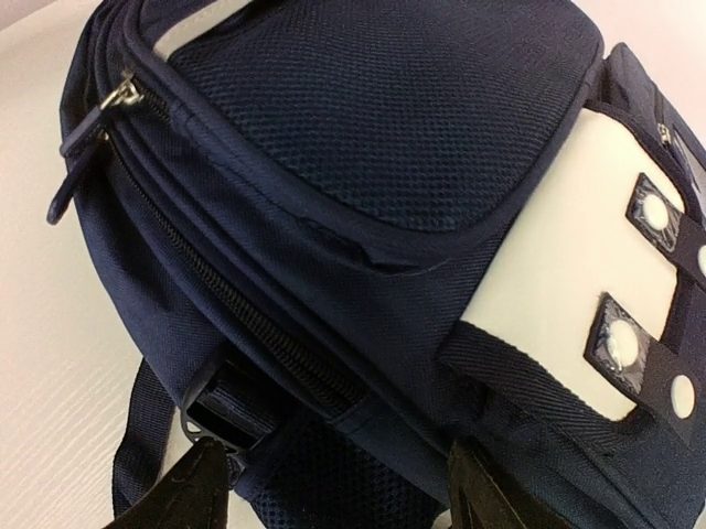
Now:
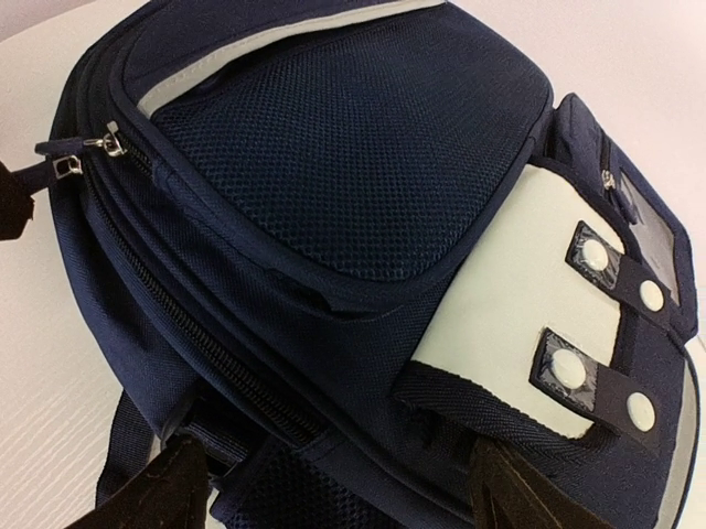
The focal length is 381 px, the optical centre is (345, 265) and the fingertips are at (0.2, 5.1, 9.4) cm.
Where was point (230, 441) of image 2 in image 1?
[258, 409]
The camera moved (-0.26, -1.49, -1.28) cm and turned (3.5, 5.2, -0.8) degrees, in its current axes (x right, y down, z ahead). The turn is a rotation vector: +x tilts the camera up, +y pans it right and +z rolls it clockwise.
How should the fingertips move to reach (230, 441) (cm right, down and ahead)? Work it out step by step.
Match in image 1: (258, 409)
Lens distortion: too large to triangulate
Estimated depth: about 12.0 cm
Right of the camera: about -4.0 cm
Down from the camera: about 6.2 cm
From the fingertips = (right, down, depth) - fingertips = (-4.0, 6.2, 12.0) - (0.2, 5.1, 9.4) = (-4.2, 1.1, 2.6) cm
Would closing now pinch that exact spot? no
